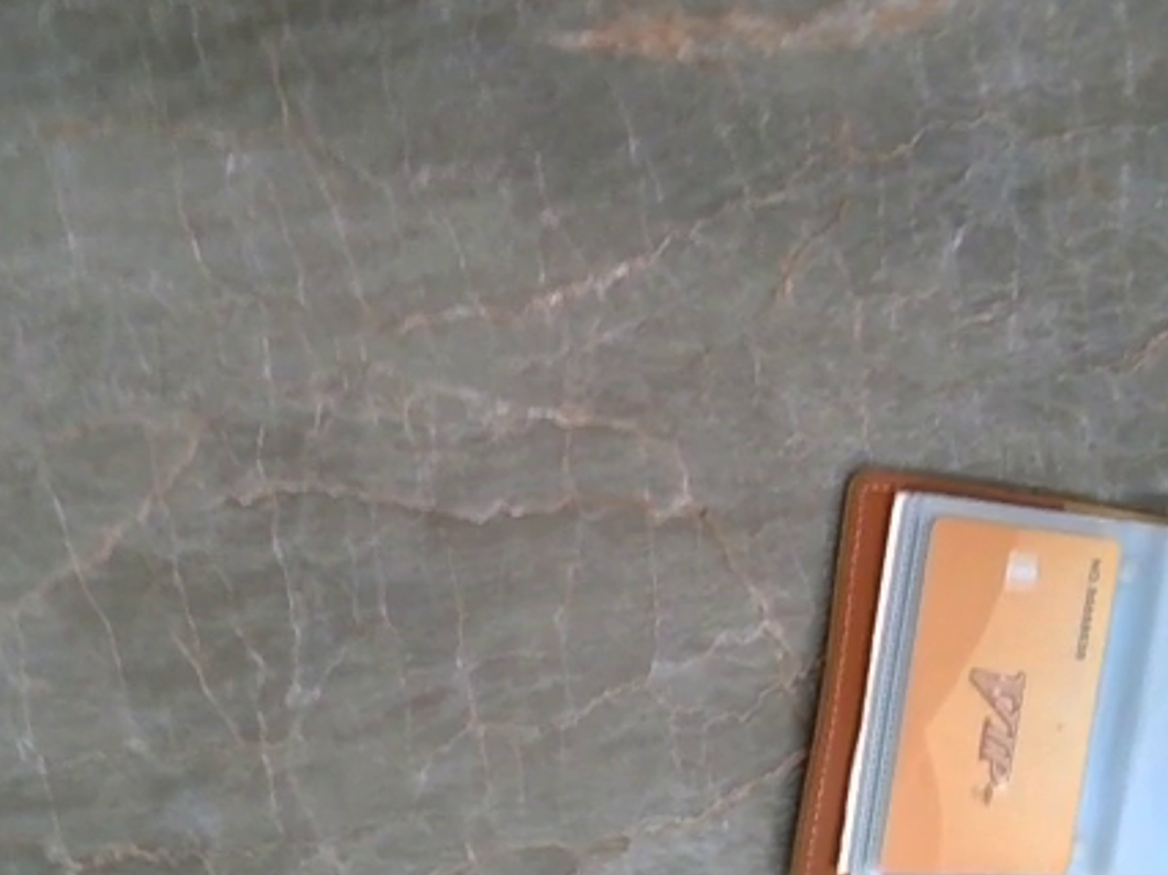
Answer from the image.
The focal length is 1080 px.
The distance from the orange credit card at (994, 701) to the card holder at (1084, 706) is 2.6 centimeters.
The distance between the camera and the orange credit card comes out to 25.9 centimeters.
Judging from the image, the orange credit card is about 8.5 centimeters long.
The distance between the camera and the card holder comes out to 26.6 centimeters.
